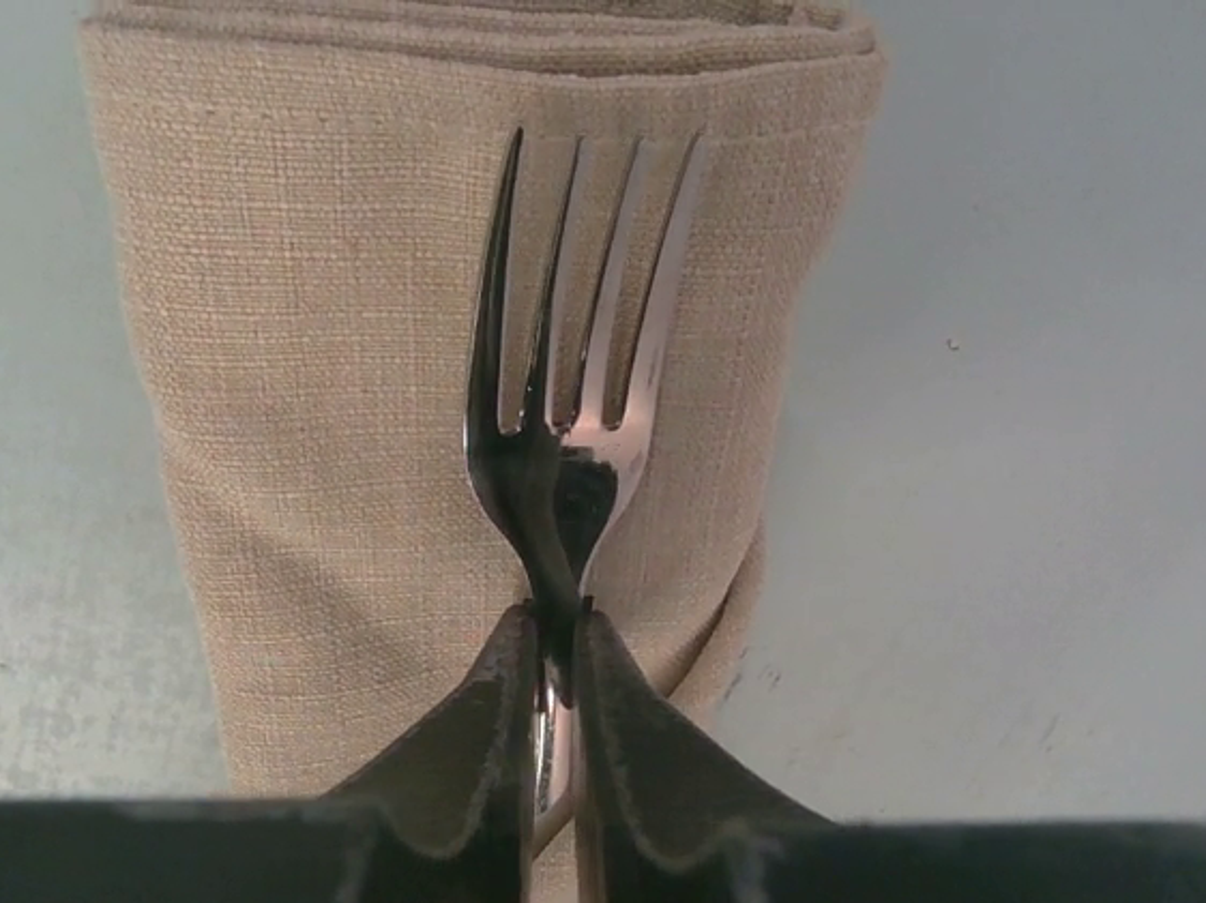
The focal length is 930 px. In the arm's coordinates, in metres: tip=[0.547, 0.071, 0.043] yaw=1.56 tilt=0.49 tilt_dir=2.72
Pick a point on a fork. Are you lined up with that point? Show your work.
Fork: at (554, 466)
Spot straight below the gripper: (539, 578)
Gap right in the picture ≈ 0.001 m
Gap up in the picture ≈ 0.024 m
Picture right, in the arm's axes = (cos(yaw), sin(yaw)) = (cos(1.56), sin(1.56)) = (0.011, 1.000)
Picture up, in the arm's axes = (-sin(yaw), cos(yaw)) = (-1.000, 0.011)
Move = gap right × picture right + gap up × picture up = 0.001 × (0.011, 1.000) + 0.024 × (-1.000, 0.011) = (-0.024, 0.001) m
Target = tip + move = (0.547, 0.071) + (-0.024, 0.001) = (0.523, 0.072) m
Length of the move = √((-0.024)² + 0.001²) = 0.024 m
Lined up (within 0.02 m)? 0.024 ≥ 0.02, so no
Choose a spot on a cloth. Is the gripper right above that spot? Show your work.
Cloth: at (301, 119)
Spot straight below the gripper: (539, 578)
Gap right in the picture ≈ -0.032 m
Gap up in the picture ≈ 0.075 m
Picture right, in the arm's axes = (cos(yaw), sin(yaw)) = (cos(1.56), sin(1.56)) = (0.011, 1.000)
Picture up, in the arm's axes = (-sin(yaw), cos(yaw)) = (-1.000, 0.011)
Move = gap right × picture right + gap up × picture up = -0.032 × (0.011, 1.000) + 0.075 × (-1.000, 0.011) = (-0.075, -0.031) m
Target = tip + move = (0.547, 0.071) + (-0.075, -0.031) = (0.472, 0.040) m
Length of the move = √((-0.075)² + (-0.031)²) = 0.081 m
Lined up (within 0.02 m)? 0.081 ≥ 0.02, so no
